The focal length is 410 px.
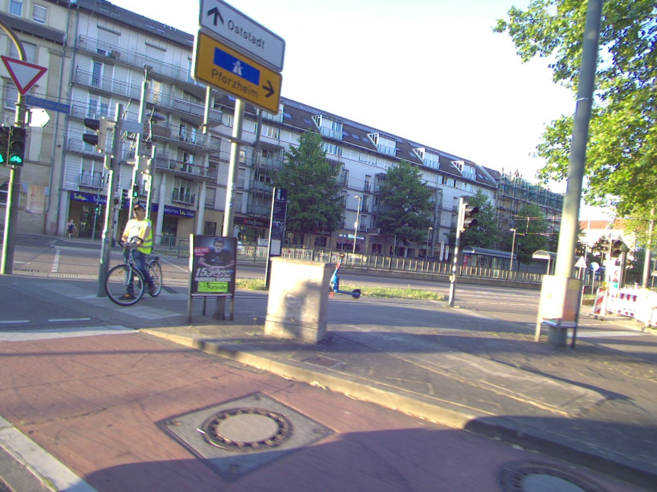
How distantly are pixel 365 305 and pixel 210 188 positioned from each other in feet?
131

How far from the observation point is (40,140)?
35.0 m

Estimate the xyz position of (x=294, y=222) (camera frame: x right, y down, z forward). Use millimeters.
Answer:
(-3675, -2460, 45123)

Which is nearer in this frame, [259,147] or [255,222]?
[259,147]

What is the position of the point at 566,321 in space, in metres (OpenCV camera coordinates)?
(4.29, 1.32, 7.02)

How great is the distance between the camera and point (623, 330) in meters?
12.6

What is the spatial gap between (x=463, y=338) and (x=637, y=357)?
359cm

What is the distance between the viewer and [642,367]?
627 centimetres

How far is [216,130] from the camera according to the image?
19.6 feet

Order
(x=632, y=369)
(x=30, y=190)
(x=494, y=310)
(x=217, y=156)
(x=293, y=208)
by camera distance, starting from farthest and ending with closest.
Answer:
(x=217, y=156), (x=293, y=208), (x=30, y=190), (x=494, y=310), (x=632, y=369)

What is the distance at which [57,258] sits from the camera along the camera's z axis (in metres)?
14.5

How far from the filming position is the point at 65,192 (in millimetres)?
36152

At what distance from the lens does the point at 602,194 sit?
13830mm

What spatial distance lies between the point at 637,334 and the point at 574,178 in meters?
8.01

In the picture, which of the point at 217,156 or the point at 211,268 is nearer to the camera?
the point at 211,268

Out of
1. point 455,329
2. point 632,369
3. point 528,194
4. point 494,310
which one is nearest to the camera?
point 632,369

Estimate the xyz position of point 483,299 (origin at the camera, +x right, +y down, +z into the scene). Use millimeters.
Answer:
(6954, 2334, 17754)

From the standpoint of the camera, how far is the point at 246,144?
253 inches

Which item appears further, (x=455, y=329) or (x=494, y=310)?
(x=494, y=310)

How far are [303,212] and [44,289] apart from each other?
1541 inches

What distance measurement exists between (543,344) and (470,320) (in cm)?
239

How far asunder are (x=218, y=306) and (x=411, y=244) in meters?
50.6

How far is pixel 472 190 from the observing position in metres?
69.6
